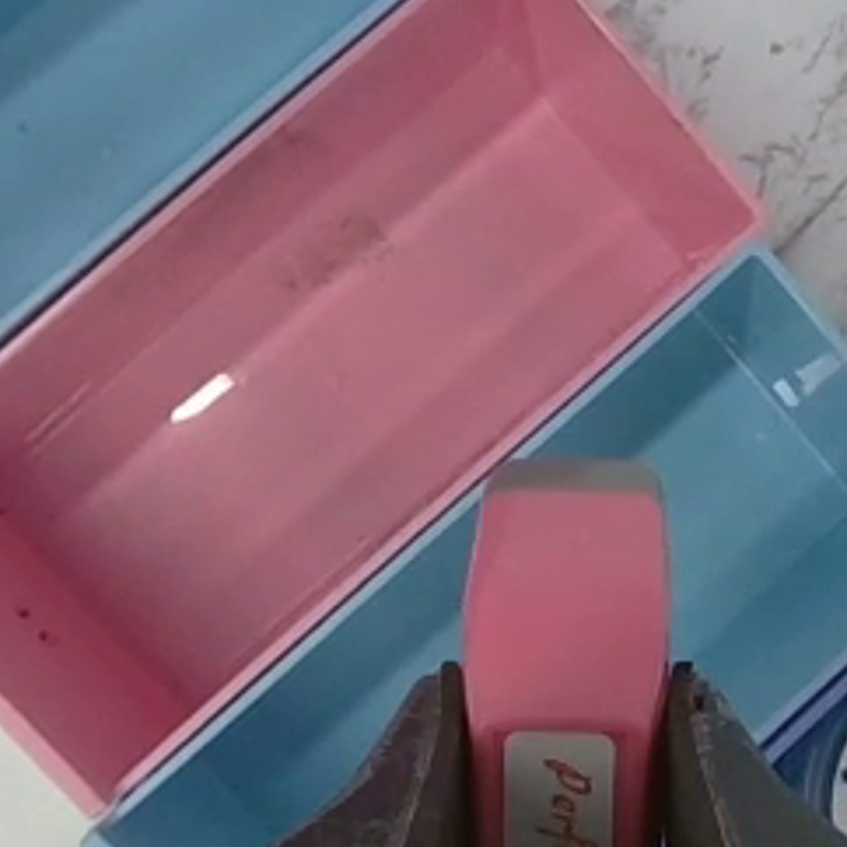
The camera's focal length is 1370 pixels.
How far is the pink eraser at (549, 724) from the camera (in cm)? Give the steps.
Real size ≈ 1.7 cm
Endpoints: (470, 724), (659, 724)
Size in pixels = 659 - 470 = 189 px
Depth = focal length · real size / size in pixels = 1370 · 1.7 / 189 = 12.3 cm
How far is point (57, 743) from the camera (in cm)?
24.5
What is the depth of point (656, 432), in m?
0.33
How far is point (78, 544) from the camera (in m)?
0.31
